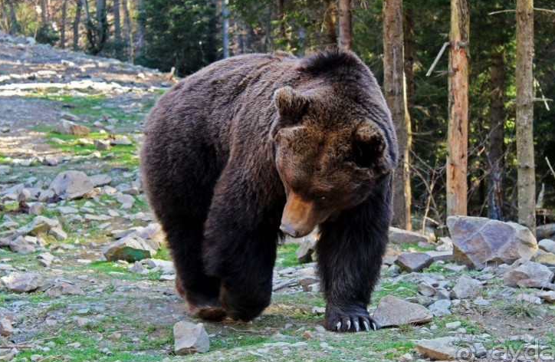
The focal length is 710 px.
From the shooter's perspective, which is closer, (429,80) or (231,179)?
(231,179)

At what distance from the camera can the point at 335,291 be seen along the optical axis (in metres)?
5.65

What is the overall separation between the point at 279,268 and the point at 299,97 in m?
4.30

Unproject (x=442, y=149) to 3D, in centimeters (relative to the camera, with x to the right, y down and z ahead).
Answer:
(470, -90, 2014)

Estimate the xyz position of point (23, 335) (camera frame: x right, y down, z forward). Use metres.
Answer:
(-2.05, 1.24, 5.76)

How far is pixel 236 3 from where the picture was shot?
19842 mm

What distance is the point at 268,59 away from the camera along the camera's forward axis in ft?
21.9

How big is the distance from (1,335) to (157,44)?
30631 millimetres

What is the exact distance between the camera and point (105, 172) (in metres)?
14.6

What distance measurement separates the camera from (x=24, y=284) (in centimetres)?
718

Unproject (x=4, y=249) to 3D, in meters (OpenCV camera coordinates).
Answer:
(-3.68, 0.93, 9.64)

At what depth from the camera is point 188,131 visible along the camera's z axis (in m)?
6.55

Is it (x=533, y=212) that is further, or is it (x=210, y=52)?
(x=210, y=52)

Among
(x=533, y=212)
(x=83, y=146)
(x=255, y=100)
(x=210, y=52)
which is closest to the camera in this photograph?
(x=255, y=100)

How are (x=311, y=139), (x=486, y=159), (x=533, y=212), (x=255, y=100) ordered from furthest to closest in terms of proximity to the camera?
(x=486, y=159)
(x=533, y=212)
(x=255, y=100)
(x=311, y=139)

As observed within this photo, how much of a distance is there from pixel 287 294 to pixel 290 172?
8.63 ft

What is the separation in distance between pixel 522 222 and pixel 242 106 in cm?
644

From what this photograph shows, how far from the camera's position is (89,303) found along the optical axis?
6621 mm

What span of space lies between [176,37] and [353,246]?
2998 cm

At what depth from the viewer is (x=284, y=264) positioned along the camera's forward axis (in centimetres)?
917

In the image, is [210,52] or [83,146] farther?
[210,52]

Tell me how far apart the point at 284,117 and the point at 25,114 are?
16782 millimetres

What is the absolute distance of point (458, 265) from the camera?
773 cm
